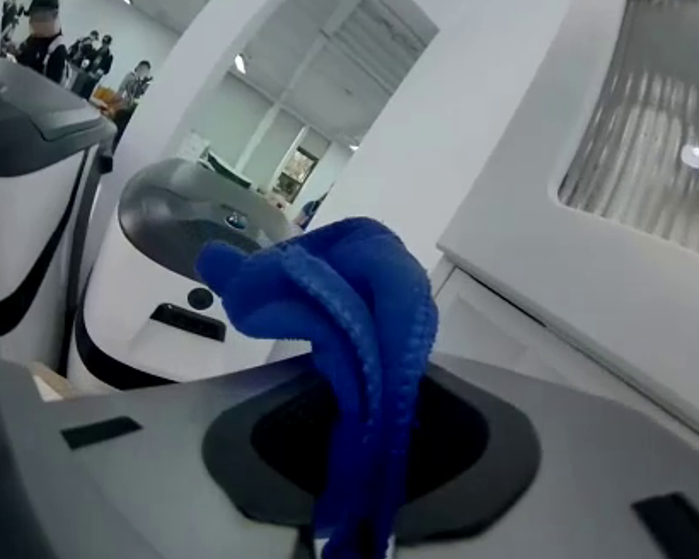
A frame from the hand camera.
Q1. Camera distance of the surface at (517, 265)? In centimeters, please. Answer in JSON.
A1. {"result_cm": 12.3}

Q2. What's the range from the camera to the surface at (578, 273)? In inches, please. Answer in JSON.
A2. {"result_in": 3.8}

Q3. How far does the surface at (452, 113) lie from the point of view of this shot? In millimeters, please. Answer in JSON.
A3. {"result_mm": 664}

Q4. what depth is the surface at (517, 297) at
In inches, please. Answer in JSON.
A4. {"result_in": 4.9}

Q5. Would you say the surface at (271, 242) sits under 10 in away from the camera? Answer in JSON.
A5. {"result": false}

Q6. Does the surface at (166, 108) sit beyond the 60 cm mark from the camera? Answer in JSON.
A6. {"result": true}

